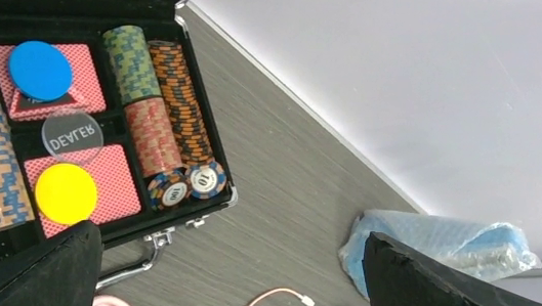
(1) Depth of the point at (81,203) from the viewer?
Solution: 350 millimeters
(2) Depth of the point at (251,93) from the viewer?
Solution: 575 millimeters
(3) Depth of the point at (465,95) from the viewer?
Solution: 604 millimeters
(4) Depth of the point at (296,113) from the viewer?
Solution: 631 millimeters
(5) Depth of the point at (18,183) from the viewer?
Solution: 303 millimeters
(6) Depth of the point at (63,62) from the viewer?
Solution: 371 millimeters
